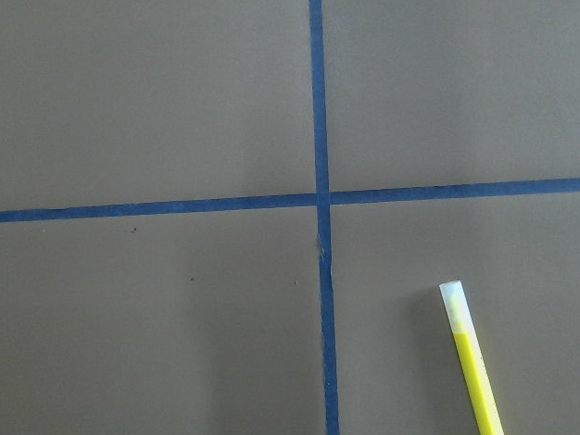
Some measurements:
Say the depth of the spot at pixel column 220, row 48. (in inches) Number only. 14.2
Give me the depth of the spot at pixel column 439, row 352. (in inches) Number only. 12.7
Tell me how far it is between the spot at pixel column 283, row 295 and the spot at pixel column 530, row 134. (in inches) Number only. 8.9
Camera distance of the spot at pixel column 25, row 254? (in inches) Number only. 14.8
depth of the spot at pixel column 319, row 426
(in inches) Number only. 13.0
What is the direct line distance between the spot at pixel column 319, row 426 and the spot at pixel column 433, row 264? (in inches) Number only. 6.0
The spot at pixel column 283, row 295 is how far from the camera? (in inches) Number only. 13.4
